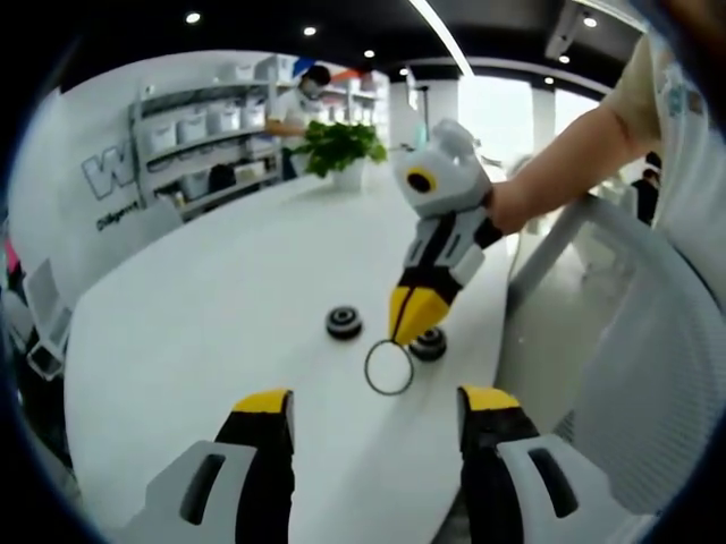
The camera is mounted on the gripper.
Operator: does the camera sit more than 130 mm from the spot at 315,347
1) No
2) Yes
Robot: 2) Yes
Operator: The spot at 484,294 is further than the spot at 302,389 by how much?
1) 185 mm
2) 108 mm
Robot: 2) 108 mm
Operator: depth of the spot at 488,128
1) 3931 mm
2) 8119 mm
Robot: 1) 3931 mm
